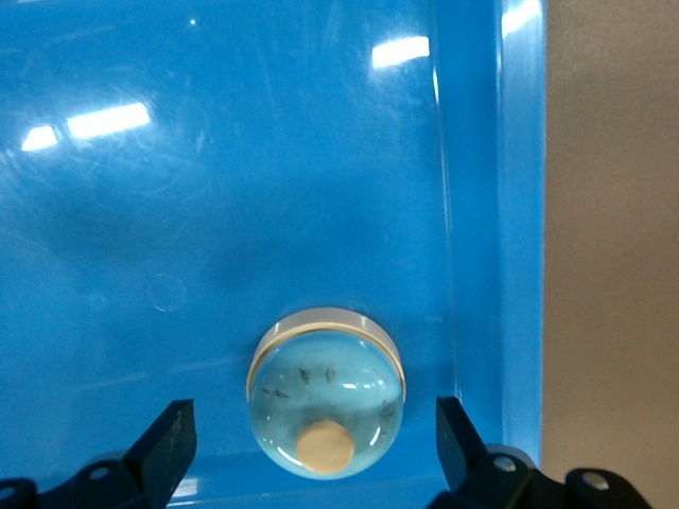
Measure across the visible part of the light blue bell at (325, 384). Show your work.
Physical size ≈ 6.2 cm
Edge pixels: (310, 309), (344, 478)
Size in the image = √((344 - 310)² + (478 - 309)²) = 172 px
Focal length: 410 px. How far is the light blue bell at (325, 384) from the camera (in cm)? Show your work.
Depth = focal length · physical size / size in the image = 410 · 6.2 / 172 = 14.8 cm
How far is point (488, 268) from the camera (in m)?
0.137
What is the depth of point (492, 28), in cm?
11.2
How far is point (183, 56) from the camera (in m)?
0.137
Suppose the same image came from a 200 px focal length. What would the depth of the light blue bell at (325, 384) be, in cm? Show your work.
Depth = focal length · physical size / size in the image = 200 · 6.2 / 172 = 7.2 cm
